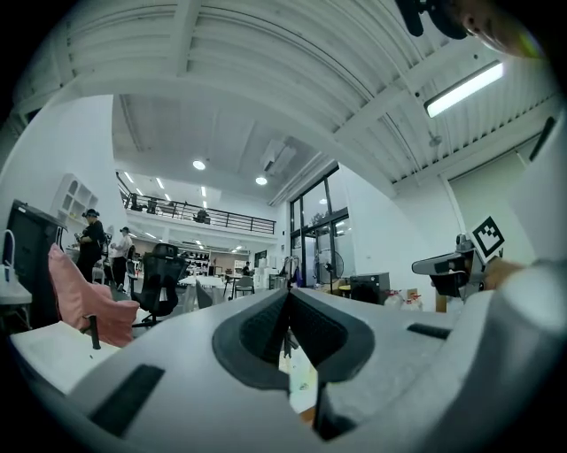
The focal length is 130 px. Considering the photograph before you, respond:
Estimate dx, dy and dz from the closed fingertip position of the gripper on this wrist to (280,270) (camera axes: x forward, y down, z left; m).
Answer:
(5.802, 2.101, 0.224)

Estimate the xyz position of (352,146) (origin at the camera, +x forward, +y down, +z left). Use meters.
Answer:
(1.520, -1.025, -0.889)

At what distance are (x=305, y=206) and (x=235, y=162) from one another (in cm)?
375.6

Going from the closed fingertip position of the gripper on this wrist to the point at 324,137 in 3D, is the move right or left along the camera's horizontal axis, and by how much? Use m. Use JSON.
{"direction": "right", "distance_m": 0.427}

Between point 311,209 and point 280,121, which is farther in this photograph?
point 311,209

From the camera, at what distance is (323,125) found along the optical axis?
1.340 meters

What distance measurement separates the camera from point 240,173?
618.2 cm

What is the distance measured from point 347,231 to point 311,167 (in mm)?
2706

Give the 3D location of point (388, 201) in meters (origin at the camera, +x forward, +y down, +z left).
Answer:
(2.486, -0.487, -2.267)

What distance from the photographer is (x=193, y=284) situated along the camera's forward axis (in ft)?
4.641

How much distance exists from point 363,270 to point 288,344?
2.854 meters

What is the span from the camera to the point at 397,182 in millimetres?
2275

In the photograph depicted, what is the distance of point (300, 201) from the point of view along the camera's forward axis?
6026mm

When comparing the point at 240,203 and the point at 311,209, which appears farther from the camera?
the point at 240,203

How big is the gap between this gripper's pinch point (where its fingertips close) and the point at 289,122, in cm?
147.6

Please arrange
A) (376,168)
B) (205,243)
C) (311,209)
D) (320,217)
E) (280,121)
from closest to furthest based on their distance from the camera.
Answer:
(280,121) → (376,168) → (320,217) → (311,209) → (205,243)

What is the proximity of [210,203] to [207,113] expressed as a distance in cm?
458.8

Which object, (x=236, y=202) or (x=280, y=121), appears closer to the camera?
(x=280, y=121)

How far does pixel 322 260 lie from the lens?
4.346 m

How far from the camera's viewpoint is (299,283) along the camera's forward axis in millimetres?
4593

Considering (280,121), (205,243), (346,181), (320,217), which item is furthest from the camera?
(205,243)

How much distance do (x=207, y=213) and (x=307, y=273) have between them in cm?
523.4

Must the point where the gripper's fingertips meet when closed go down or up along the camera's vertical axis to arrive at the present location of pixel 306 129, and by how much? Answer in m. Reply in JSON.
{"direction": "up", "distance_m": 1.029}

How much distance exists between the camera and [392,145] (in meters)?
1.471

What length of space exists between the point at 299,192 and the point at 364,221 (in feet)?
11.398

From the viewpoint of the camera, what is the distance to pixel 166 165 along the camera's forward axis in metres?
4.872

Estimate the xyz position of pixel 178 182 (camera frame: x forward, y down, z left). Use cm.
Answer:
(578.6, -215.3, 561.6)
